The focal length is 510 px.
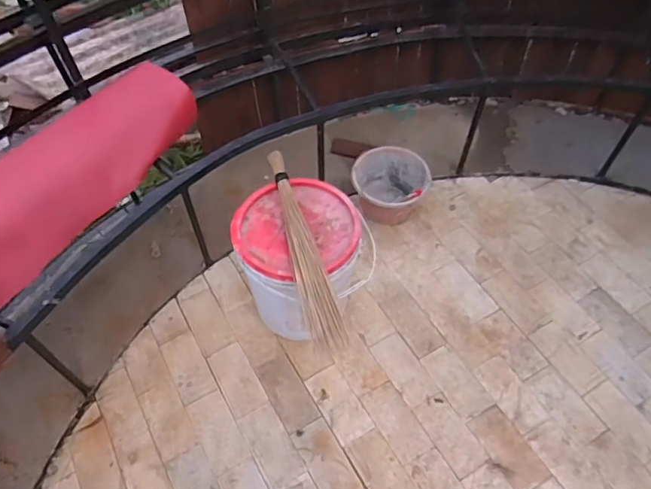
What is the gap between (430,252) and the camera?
1.70 metres

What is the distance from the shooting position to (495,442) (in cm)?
133.8

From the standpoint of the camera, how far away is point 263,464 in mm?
1280

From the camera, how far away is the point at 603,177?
1.98 meters

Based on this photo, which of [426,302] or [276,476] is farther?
[426,302]

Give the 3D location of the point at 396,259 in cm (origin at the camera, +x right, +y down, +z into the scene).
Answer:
(22.9, 4.8, 166.4)

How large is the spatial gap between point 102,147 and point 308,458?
93.1cm

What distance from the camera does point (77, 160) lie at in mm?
1212

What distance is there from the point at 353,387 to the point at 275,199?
1.837ft

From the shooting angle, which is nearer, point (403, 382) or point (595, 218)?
point (403, 382)

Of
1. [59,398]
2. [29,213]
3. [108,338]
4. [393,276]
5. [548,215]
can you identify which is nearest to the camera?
[29,213]

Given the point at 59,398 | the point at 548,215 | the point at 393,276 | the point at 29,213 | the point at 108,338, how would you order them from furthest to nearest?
1. the point at 548,215
2. the point at 393,276
3. the point at 108,338
4. the point at 59,398
5. the point at 29,213

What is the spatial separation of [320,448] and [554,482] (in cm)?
58.1

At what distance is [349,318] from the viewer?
1532 millimetres

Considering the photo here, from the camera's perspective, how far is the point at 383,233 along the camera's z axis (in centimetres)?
174.9

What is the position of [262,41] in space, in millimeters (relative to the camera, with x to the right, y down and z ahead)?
(-219, -699, 1763)

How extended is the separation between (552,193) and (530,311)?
0.52m

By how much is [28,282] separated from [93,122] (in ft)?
1.42

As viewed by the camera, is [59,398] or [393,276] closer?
[59,398]

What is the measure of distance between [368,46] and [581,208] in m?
0.98

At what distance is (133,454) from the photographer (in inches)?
51.08

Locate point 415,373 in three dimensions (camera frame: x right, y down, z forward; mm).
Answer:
(249, 358, 1428)

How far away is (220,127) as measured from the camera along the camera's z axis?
1.91m
